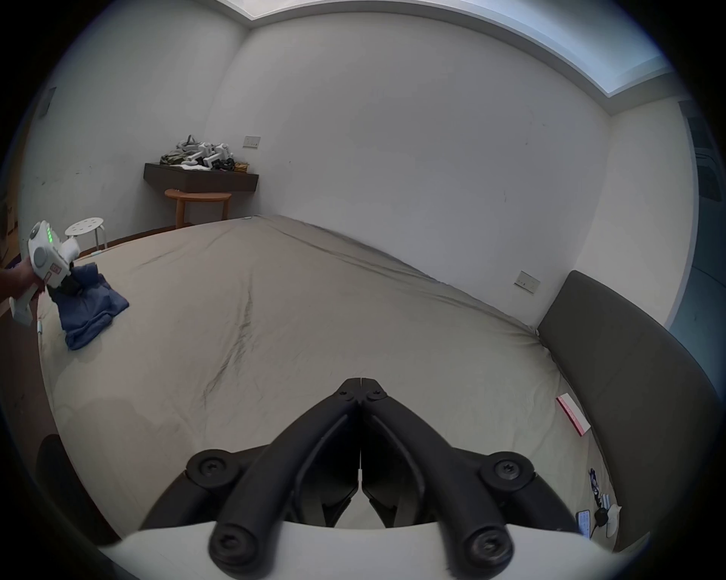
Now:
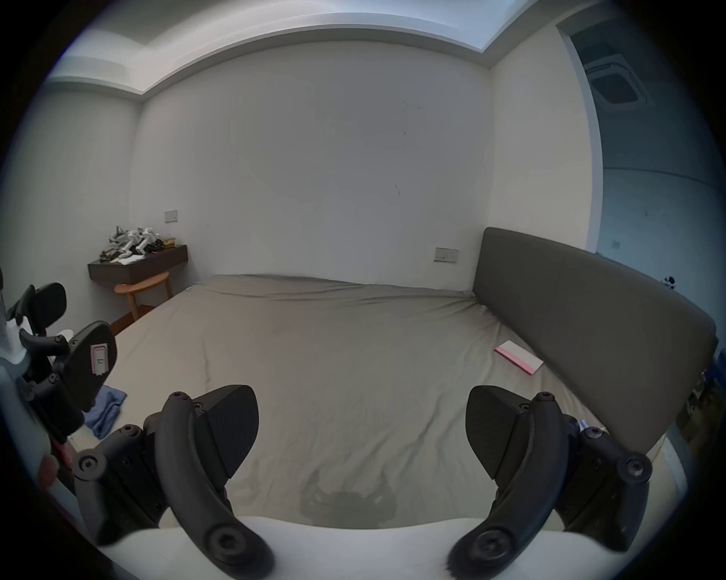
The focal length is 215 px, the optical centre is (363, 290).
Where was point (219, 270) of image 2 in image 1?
[285, 212]
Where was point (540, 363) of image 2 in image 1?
[588, 426]
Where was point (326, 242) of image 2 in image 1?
[415, 222]
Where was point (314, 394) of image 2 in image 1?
[386, 391]
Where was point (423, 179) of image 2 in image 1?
[532, 196]
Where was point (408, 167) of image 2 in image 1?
[522, 179]
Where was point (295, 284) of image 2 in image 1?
[368, 254]
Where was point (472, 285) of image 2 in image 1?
[538, 323]
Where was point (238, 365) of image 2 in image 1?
[290, 319]
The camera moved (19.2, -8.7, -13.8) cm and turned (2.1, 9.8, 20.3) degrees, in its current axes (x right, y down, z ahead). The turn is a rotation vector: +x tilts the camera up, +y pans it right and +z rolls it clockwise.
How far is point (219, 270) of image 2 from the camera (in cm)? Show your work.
In image 1: (285, 212)
Lens distortion: too large to triangulate
Depth ≈ 142.5 cm
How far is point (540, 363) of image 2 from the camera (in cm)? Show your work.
In image 1: (588, 426)
Lens distortion: too large to triangulate
Depth ≈ 69.9 cm
